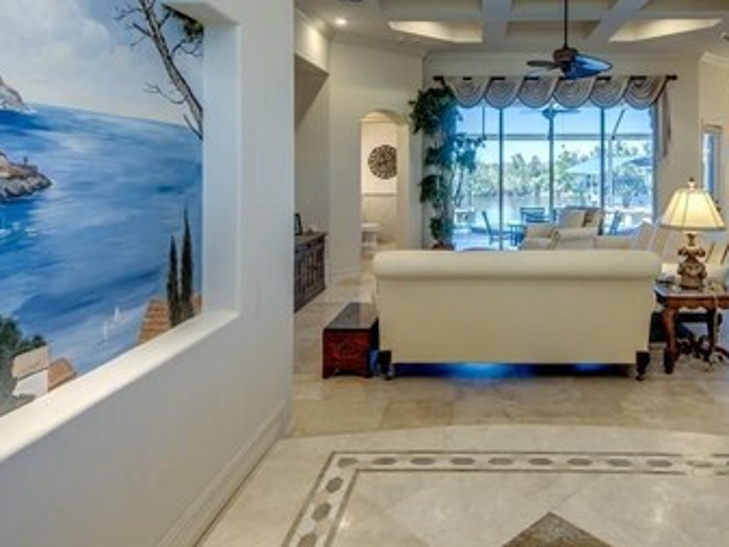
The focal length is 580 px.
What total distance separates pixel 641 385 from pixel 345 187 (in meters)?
5.02

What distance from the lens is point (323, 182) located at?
7777 millimetres

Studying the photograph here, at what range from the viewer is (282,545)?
7.58ft

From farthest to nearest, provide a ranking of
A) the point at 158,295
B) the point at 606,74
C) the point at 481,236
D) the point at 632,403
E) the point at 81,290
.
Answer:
the point at 481,236, the point at 606,74, the point at 632,403, the point at 158,295, the point at 81,290

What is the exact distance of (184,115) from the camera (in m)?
2.42

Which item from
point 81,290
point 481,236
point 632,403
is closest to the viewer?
point 81,290

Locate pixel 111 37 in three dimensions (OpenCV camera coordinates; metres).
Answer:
(-0.79, -0.77, 2.01)

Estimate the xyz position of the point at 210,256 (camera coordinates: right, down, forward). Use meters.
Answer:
(-0.62, -0.09, 2.64)

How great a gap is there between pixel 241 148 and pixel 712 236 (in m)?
7.99

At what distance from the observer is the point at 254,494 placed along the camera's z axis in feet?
8.85

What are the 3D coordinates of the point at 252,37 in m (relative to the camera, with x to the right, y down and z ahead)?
(-0.48, -1.08, 2.69)

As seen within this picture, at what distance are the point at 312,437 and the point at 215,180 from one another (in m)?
1.47

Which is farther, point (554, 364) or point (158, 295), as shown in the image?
point (554, 364)

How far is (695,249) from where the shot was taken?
4.07m

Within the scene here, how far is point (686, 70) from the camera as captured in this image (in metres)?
7.89

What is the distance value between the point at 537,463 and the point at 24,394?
207 cm

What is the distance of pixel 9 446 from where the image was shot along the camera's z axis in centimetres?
152

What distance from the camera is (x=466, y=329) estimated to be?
4.00 m

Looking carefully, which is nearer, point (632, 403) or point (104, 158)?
point (104, 158)

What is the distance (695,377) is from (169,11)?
12.6 feet

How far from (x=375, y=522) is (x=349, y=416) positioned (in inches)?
47.1

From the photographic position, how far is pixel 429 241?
8790 millimetres
